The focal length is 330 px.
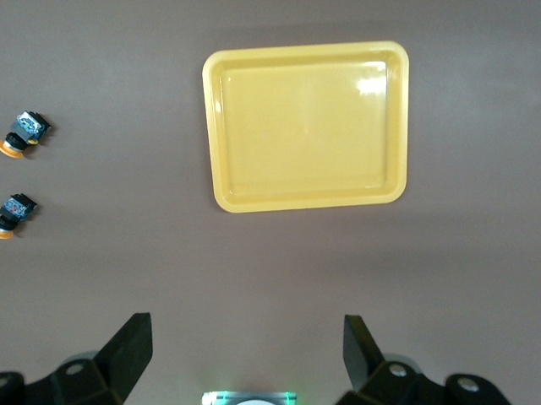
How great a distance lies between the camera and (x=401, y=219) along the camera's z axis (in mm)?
605

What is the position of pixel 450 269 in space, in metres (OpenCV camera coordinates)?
(0.344, 0.127, 0.628)

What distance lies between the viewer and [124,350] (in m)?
0.12

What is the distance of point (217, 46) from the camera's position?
53.7 cm

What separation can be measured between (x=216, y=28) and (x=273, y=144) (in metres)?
0.21

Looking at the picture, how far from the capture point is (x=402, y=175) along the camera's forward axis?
22.07 inches

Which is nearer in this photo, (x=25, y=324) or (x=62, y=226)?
(x=62, y=226)

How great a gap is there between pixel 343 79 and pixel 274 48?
0.420 feet

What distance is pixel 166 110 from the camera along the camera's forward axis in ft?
1.82

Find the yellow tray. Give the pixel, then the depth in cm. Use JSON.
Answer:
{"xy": [308, 126], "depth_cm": 56.8}

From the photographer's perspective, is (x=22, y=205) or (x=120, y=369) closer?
(x=120, y=369)

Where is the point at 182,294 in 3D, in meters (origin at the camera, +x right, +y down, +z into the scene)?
(-0.174, 0.176, 0.628)

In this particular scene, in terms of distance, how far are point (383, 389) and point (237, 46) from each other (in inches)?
21.65

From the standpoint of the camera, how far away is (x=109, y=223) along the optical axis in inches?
23.45

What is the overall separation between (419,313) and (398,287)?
0.07 meters

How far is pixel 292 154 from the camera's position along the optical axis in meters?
0.58

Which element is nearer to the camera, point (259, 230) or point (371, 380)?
point (371, 380)

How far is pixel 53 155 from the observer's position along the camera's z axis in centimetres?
56.9
